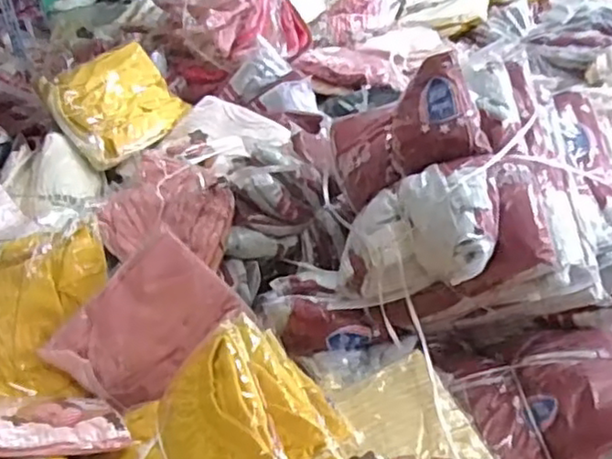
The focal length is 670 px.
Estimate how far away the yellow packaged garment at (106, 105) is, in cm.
126.5
